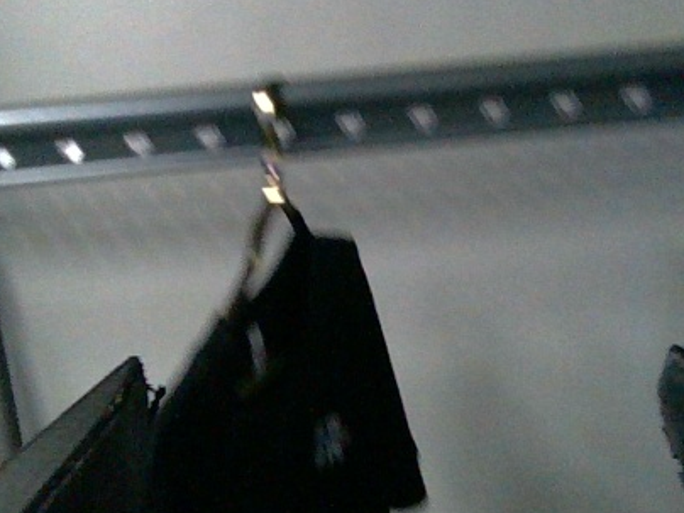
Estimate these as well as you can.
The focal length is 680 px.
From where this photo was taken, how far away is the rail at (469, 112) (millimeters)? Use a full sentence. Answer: Looking through the camera, the rail at (469, 112) is about 498 millimeters away.
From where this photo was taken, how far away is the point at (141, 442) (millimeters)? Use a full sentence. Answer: Looking through the camera, the point at (141, 442) is about 94 millimeters away.
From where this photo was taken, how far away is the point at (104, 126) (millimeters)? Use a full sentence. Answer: Looking through the camera, the point at (104, 126) is about 487 millimeters away.
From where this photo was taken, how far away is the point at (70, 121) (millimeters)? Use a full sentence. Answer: Looking through the camera, the point at (70, 121) is about 479 millimeters away.
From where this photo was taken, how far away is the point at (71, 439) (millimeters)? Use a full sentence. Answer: Looking through the camera, the point at (71, 439) is about 81 millimeters away.
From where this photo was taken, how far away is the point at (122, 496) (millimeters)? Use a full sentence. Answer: Looking through the camera, the point at (122, 496) is about 89 millimeters away.
